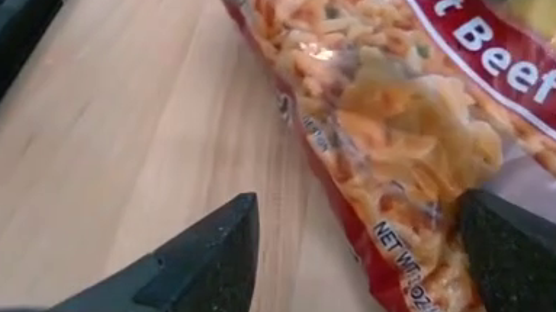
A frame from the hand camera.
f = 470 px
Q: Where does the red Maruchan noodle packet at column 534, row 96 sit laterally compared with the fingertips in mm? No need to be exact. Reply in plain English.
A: For the red Maruchan noodle packet at column 534, row 96: 35mm to the right.
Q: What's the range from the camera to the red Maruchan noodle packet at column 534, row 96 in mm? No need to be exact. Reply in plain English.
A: Maybe 101mm.
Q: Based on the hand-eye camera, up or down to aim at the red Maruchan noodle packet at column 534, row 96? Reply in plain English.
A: It has to go up to point at the red Maruchan noodle packet at column 534, row 96.
